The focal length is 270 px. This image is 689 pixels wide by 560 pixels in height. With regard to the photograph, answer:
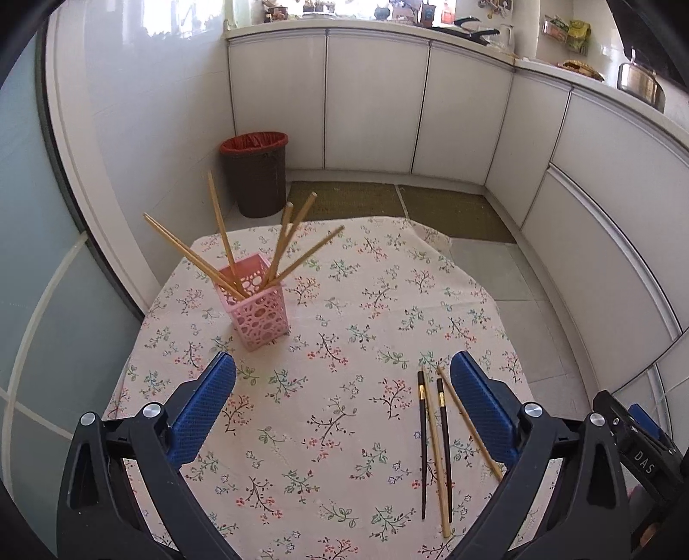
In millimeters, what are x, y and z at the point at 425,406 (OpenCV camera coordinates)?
(103, 159, 302)

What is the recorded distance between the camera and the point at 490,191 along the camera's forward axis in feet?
3.690

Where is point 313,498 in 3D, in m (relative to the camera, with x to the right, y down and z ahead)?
(-0.035, 0.241, 0.222)

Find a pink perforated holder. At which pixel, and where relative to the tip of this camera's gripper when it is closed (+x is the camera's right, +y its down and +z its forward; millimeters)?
[258, 301], offset (-100, -12, 168)

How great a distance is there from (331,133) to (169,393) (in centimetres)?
108.4

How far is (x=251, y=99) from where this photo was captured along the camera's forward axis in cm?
86.6

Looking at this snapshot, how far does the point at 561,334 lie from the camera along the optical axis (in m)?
0.675

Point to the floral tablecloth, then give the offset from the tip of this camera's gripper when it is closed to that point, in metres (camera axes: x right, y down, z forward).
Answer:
[344, 301], offset (0.000, -0.004, 0.286)

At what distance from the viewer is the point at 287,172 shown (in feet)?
3.808

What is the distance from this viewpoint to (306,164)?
112.4cm

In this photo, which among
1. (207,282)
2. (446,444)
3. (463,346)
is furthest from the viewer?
(207,282)

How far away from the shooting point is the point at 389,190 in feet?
3.888

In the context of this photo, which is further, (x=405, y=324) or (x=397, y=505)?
(x=405, y=324)

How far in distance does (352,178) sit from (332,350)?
1024 millimetres

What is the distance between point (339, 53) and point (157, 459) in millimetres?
1153

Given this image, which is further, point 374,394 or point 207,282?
point 207,282

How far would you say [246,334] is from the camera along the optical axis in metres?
0.319

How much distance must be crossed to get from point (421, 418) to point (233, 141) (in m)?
1.084

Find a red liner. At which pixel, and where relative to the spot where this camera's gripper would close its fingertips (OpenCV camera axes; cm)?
[252, 143], offset (-37.8, -60.7, 81.6)

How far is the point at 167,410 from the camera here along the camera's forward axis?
67mm
